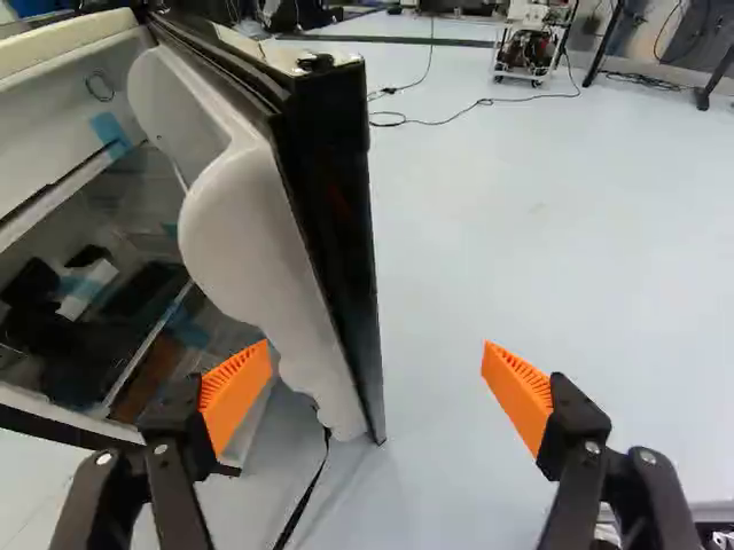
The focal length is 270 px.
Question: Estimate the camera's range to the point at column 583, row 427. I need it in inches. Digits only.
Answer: 4.4

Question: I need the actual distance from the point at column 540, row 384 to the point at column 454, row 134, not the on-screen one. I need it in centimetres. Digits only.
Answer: 210.7

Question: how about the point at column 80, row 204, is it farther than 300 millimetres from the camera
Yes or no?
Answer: yes

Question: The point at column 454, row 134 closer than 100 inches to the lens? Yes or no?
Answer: yes

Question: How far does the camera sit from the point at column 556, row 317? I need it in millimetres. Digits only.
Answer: 968

